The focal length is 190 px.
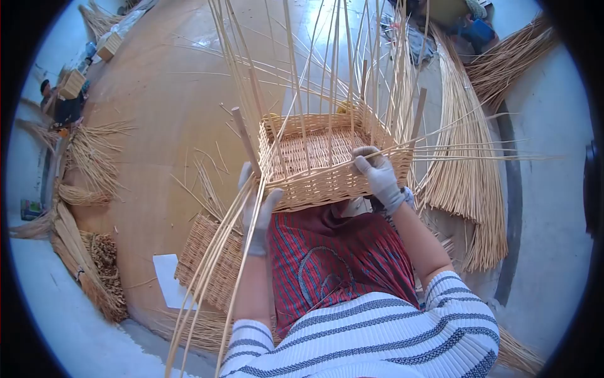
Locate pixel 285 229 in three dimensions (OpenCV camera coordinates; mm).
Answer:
(-45, 107, 495)

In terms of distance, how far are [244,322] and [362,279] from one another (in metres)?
0.38

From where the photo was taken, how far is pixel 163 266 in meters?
0.80

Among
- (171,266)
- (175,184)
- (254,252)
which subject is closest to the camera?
(254,252)

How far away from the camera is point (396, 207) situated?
0.38 metres

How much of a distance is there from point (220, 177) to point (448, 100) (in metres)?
1.44

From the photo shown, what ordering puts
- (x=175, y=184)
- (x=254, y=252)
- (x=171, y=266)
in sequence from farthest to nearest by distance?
(x=175, y=184) > (x=171, y=266) > (x=254, y=252)

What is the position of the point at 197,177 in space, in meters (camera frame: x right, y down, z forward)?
(-0.555, -0.061, 0.914)

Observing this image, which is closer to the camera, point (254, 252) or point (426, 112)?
point (254, 252)

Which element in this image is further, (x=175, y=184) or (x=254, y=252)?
(x=175, y=184)

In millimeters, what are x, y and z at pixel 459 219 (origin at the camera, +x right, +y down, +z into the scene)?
(932, 181, 867)

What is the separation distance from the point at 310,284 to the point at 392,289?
0.788 ft

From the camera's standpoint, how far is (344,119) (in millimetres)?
762

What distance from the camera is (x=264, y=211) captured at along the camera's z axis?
1.355ft

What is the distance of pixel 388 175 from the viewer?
0.39m

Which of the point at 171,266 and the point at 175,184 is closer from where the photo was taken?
the point at 171,266

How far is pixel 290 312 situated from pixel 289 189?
0.35 metres

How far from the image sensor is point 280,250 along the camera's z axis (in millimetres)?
493

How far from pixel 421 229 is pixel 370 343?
275mm

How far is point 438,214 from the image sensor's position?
872mm

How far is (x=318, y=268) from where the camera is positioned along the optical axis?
0.51 metres

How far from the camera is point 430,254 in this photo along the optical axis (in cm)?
34.8

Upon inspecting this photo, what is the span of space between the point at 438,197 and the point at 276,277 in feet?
2.92
